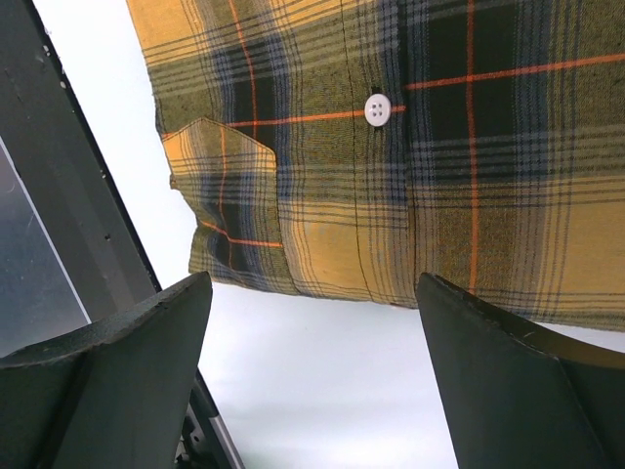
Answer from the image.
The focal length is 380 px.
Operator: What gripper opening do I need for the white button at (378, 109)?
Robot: About 1.1 cm
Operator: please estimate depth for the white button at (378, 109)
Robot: About 15.6 cm
